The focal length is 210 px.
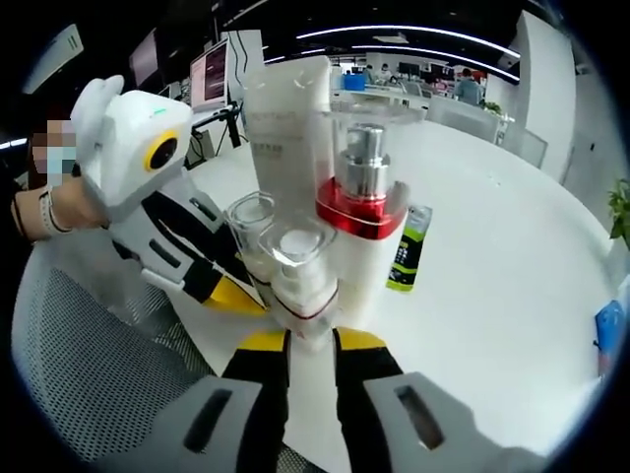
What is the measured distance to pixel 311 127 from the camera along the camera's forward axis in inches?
3.18

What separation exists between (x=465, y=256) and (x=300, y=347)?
21.6 centimetres

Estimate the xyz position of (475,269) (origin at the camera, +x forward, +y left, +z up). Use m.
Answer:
(0.189, -0.194, -0.040)

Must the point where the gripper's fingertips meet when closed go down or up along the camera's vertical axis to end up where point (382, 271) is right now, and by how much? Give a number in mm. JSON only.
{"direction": "up", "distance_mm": 38}

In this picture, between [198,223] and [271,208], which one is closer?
[271,208]

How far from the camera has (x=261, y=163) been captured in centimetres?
11.0

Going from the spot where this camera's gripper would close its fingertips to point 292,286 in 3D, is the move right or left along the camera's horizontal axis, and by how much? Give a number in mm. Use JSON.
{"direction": "left", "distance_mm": 20}

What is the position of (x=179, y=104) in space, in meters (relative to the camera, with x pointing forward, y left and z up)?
(0.082, 0.076, 0.075)

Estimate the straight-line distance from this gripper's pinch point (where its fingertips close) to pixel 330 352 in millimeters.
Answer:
46

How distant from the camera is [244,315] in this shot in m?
0.181

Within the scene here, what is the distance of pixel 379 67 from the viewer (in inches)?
145.13

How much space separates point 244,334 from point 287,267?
5.02 inches

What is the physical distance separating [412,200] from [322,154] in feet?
0.851

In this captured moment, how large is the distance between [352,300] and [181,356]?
0.180m

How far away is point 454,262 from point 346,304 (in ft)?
0.552

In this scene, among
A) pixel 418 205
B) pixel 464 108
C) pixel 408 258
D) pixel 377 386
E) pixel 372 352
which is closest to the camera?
pixel 377 386

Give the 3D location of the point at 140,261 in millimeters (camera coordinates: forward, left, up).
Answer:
(98, 111, -16)

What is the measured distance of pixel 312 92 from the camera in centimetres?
7.1

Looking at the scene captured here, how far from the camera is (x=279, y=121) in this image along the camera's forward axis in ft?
0.287

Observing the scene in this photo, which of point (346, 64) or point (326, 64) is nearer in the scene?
point (326, 64)

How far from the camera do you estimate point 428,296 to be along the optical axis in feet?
0.582

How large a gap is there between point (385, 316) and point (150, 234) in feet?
0.652

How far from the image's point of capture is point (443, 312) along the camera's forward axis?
16.1 centimetres

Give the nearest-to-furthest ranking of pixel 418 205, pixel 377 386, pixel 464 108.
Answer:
pixel 377 386 → pixel 418 205 → pixel 464 108

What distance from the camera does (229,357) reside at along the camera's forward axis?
14.9 cm

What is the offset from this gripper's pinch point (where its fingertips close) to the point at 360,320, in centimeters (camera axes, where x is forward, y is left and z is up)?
(1.1, -2.3, -0.6)

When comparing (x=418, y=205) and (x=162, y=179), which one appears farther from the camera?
(x=418, y=205)
